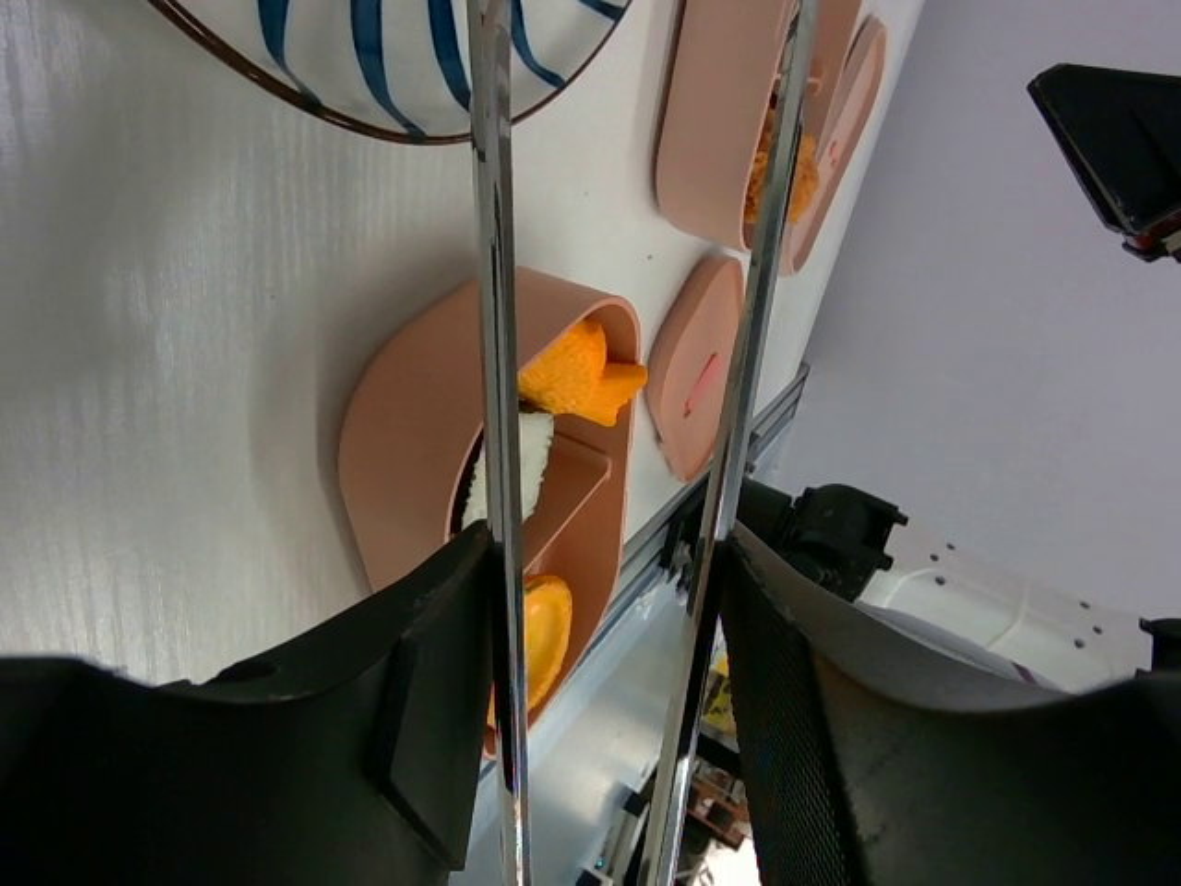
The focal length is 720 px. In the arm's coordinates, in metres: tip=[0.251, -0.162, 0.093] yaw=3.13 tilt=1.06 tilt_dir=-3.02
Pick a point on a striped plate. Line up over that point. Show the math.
Striped plate: pixel (371, 65)
Spot straight below the gripper: (315, 409)
Offset right in the picture: about 0.031 m
Offset up in the picture: about 0.074 m
Picture right, in the arm's axes = (cos(yaw), sin(yaw)) = (cos(3.13), sin(3.13)) = (-1.000, 0.012)
Picture up, in the arm's axes = (-sin(yaw), cos(yaw)) = (-0.012, -1.000)
Move = offset right * picture right + offset up * picture up = 0.031 * (-1.000, 0.012) + 0.074 * (-0.012, -1.000) = (-0.032, -0.074) m
New position = tip + move = (0.251, -0.162) + (-0.032, -0.074) = (0.219, -0.236) m
Length of the move = sqrt((-0.032)^2 + (-0.074)^2) = 0.081 m
Already lined up (within 0.02 m)? 0.081 >= 0.02, so no
